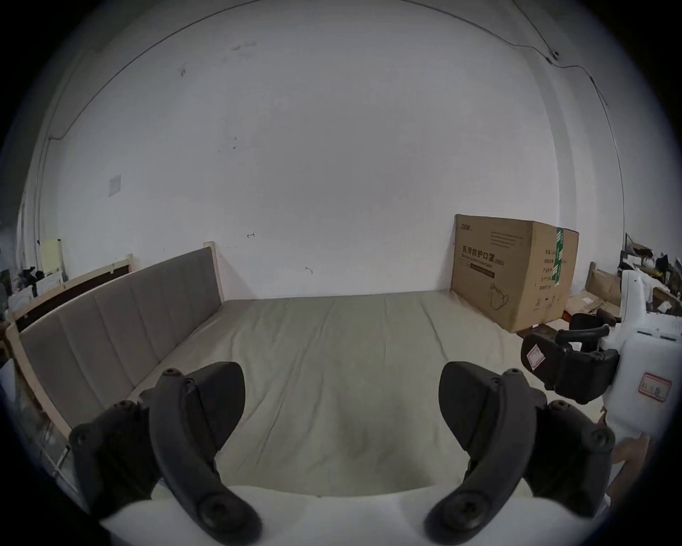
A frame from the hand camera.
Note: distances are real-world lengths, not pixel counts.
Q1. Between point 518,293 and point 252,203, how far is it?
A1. 141.6 cm

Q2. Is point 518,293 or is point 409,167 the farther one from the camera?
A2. Point 409,167

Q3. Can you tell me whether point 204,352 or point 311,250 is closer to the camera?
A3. Point 204,352

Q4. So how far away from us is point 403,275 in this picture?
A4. 120.9 cm

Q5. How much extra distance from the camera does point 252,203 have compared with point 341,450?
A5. 71.1 cm

